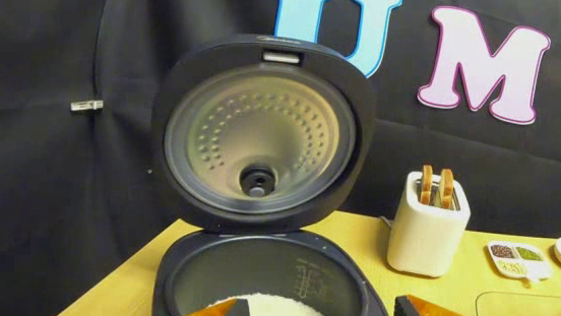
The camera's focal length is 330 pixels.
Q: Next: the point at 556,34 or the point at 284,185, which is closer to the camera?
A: Going with the point at 284,185.
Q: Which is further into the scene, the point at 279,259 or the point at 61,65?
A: Farther: the point at 61,65
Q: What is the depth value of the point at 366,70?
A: It's 29.7 inches away.
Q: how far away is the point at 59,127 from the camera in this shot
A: 28.6 inches or so.
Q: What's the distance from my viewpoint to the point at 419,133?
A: Depth: 30.2 inches.
